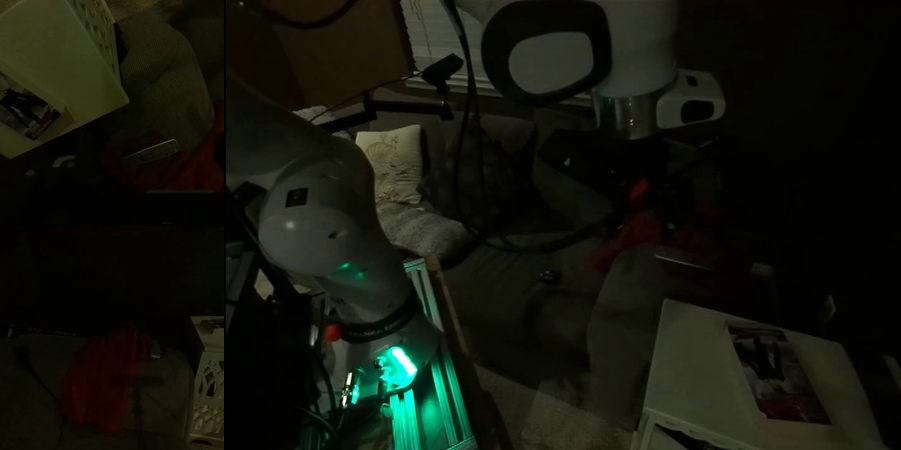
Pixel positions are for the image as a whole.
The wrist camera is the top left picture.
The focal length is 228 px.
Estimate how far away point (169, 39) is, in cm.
65.6
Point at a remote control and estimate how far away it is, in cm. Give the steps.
Pixel: (151, 154)
Endpoints: (123, 163), (178, 144)
Size in pixels = √((178 − 123)² + (163 − 144)²) = 58 px
True size ≈ 16.2 cm
Distance from the camera = focal length × true size ÷ size in pixels = 228 × 16.2 ÷ 58 = 63.7 cm
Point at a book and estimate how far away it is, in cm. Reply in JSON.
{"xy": [11, 99], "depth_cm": 43.4}
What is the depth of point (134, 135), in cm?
62.1
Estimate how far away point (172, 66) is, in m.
0.62
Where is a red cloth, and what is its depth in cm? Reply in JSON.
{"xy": [201, 169], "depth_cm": 66.3}
